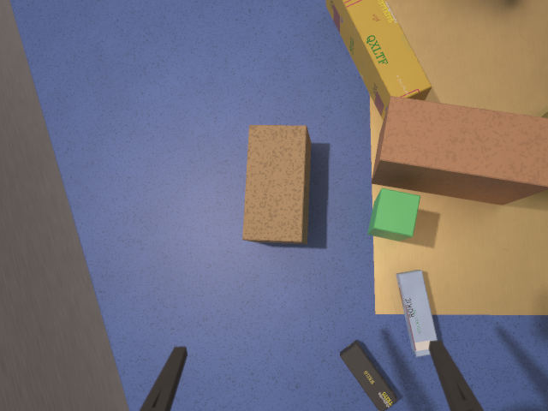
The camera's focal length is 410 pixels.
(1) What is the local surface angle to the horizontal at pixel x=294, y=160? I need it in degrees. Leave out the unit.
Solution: 0
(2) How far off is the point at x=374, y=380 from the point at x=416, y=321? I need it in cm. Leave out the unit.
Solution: 6
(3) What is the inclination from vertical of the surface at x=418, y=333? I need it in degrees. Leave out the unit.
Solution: 90
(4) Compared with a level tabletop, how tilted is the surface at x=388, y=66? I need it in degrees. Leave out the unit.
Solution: 0
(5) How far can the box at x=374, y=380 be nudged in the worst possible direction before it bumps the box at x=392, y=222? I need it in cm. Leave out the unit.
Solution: 10
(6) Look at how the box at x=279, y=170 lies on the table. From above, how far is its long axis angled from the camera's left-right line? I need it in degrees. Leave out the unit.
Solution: 87
